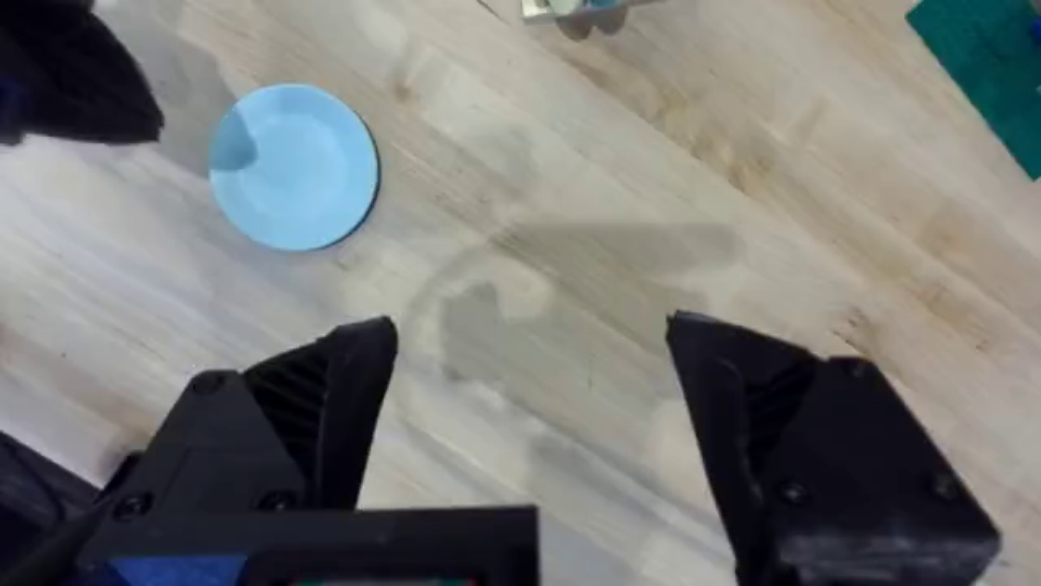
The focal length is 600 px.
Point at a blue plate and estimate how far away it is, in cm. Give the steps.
Position in the image: (293, 166)
Endpoints: (209, 168), (379, 168)
Span in the image = 379 − 209 = 170 px
Physical span ≈ 11.8 cm
Depth = focal length × physical span ÷ span in the image = 600 × 11.8 ÷ 170 = 41.6 cm
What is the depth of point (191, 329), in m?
0.430
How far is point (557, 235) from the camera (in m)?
0.437
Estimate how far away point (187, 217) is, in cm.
42.2
